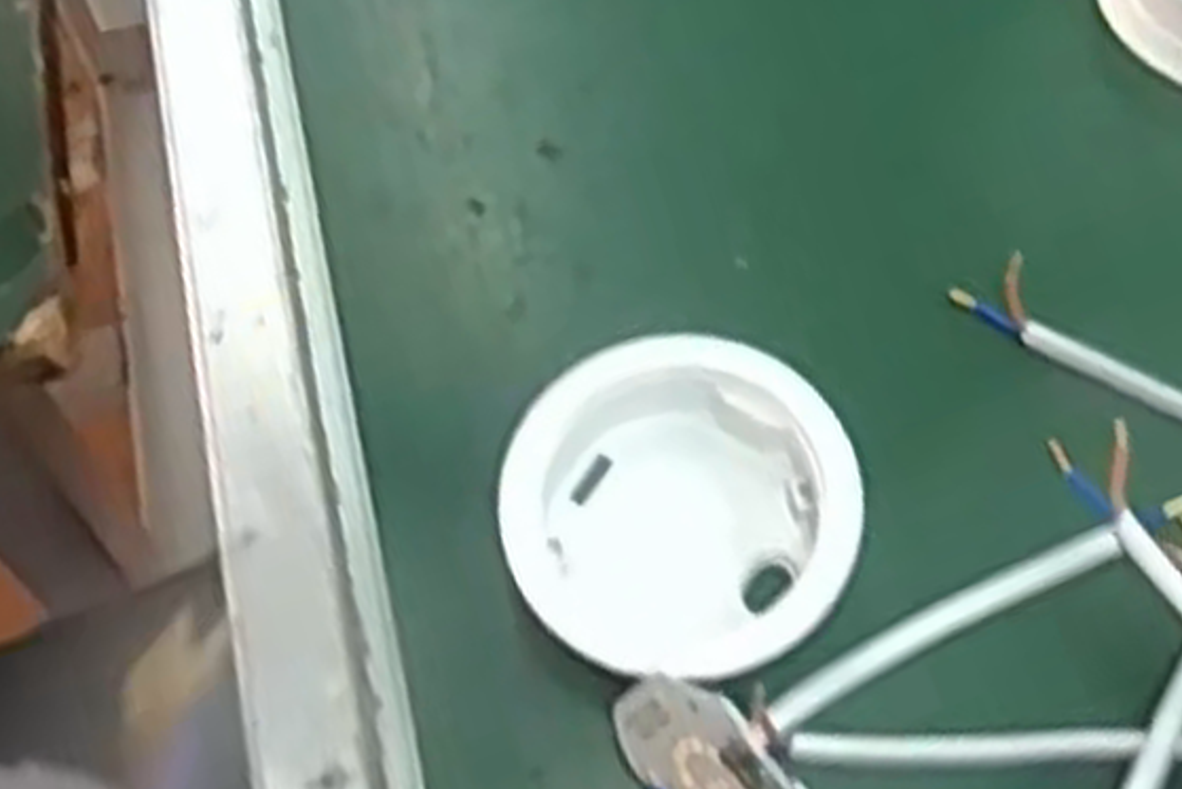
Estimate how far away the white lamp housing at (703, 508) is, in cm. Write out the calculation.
Endpoints: (496, 508), (866, 508)
Actual size ~ 7.8 cm
Size in pixels = 866 - 496 = 370 px
Focal length ~ 1680 px
Distance from the camera = focal length * actual size / size in pixels = 1680 * 7.8 / 370 = 35.4 cm
